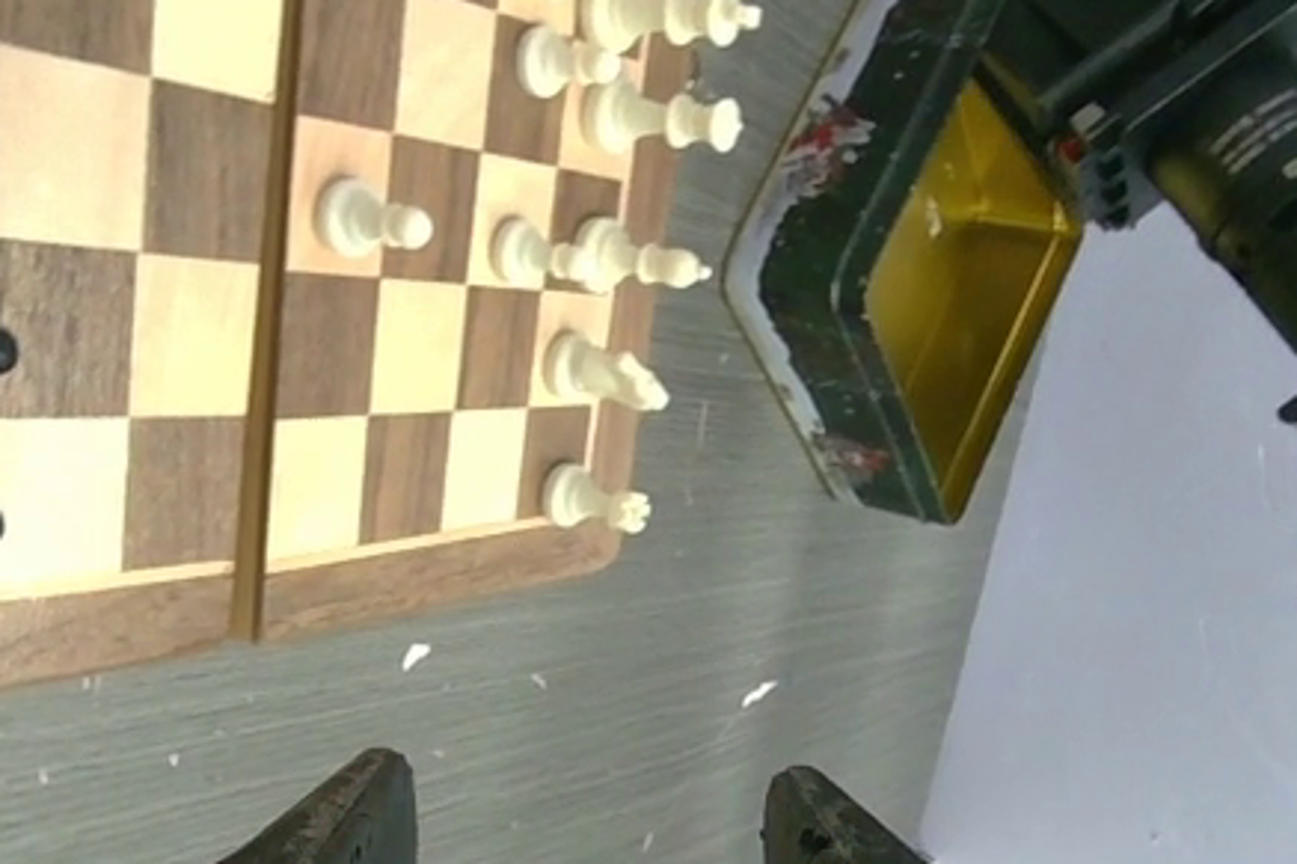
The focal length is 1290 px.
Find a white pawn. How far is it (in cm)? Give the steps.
Position in the image: (366, 224)
Endpoints: (319, 202), (416, 248)
Size in pixels = sqrt((416 - 319)**2 + (248 - 202)**2) = 107 px
True size ~ 2.3 cm
Depth = focal length * true size / size in pixels = 1290 * 2.3 / 107 = 27.7 cm
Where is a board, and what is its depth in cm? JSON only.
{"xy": [416, 426], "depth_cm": 30.6}
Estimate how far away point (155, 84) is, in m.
0.228
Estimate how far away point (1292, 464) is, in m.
0.711
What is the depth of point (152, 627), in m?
0.261
